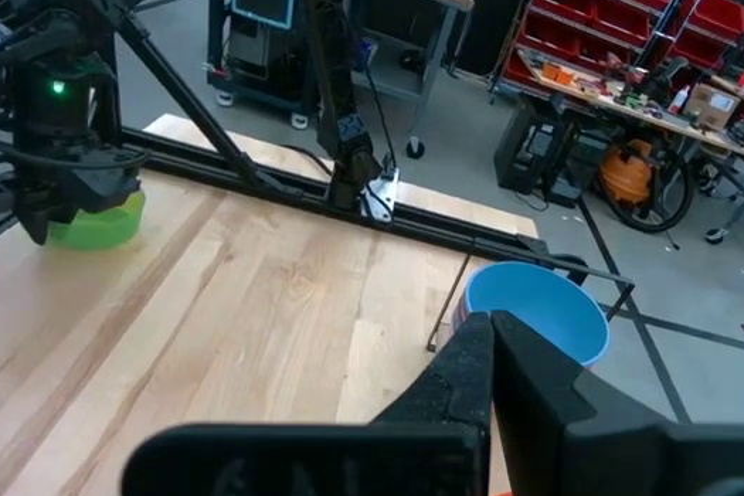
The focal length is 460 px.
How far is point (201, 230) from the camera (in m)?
0.636
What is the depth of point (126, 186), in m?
0.482
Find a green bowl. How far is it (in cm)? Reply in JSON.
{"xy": [101, 231], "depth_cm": 54.1}
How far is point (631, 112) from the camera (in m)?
2.908
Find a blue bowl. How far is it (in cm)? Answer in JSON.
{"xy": [516, 288], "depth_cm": 51.8}
